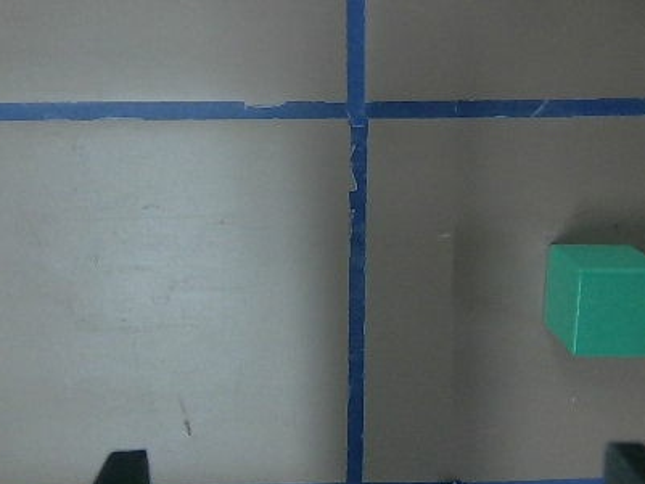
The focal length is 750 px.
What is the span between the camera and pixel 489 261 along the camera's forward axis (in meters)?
0.443

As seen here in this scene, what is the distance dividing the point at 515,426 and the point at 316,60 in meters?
0.256

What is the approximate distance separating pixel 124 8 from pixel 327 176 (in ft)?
0.474

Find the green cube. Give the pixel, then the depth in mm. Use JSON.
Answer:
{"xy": [605, 296], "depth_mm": 398}

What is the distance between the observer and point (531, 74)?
415 mm

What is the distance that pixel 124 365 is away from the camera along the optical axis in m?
0.453

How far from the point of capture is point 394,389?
18.23 inches

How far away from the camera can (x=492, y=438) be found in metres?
0.474

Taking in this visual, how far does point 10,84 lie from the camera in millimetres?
406

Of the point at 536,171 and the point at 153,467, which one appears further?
the point at 153,467

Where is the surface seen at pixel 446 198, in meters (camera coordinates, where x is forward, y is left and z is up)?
(0.432, -0.072, 0.025)

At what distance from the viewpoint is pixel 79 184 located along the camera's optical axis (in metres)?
0.422

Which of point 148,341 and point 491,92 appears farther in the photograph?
point 148,341

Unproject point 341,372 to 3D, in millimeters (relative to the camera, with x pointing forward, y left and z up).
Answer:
(459, -12, -79)

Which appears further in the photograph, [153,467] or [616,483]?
[153,467]

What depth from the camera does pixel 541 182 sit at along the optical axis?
16.99 inches

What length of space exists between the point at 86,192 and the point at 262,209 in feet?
0.333

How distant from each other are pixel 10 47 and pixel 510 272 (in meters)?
0.312
